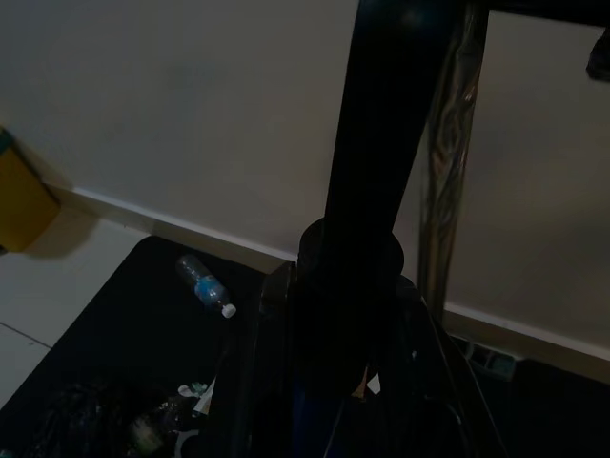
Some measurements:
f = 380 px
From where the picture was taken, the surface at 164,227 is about eighty-three centimetres away.
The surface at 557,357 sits sixty centimetres from the camera.
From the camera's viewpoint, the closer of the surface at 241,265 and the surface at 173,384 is the surface at 173,384.
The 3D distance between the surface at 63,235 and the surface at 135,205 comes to twenty-three centimetres.
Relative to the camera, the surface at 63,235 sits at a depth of ninety centimetres.
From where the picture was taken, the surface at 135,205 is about eighty-three centimetres away.
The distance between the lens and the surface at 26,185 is eighty-six centimetres.
